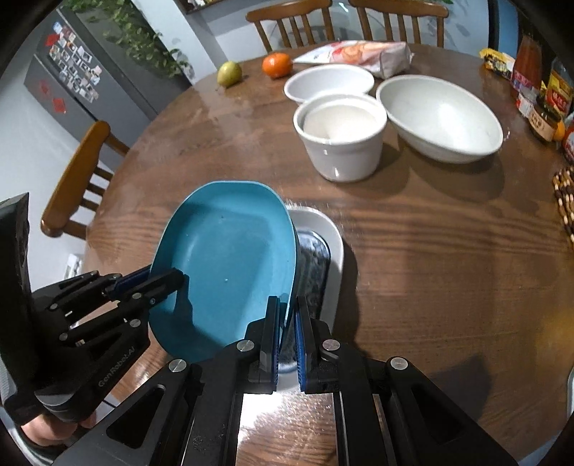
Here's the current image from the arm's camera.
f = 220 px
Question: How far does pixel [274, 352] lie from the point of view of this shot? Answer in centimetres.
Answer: That's 7.9cm.

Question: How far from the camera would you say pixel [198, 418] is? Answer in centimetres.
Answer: 4.3cm.

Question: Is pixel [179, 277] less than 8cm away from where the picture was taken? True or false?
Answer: false

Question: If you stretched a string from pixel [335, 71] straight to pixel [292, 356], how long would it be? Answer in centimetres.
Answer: Around 35.0cm.

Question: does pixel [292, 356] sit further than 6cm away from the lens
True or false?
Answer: true

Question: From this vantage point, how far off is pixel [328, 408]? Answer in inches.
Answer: Pixel [328, 408] sits about 5.4in away.

